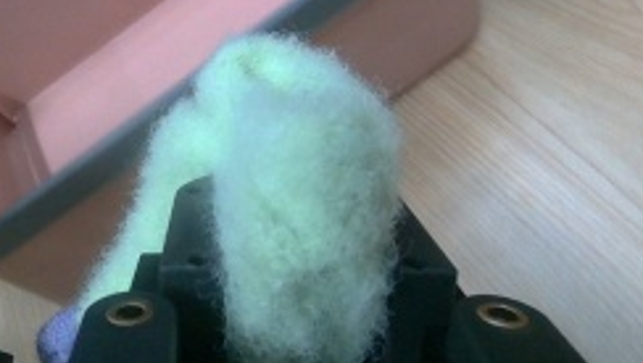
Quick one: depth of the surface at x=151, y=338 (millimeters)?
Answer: 65 millimeters.
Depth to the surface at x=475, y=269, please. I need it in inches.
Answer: 8.8 inches.
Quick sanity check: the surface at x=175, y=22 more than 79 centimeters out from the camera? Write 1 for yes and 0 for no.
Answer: 0
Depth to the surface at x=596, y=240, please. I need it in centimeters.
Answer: 21.8 centimeters.
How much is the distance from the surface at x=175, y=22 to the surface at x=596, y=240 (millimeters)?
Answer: 259 millimeters.
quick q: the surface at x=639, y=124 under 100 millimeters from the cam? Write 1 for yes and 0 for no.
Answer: 0
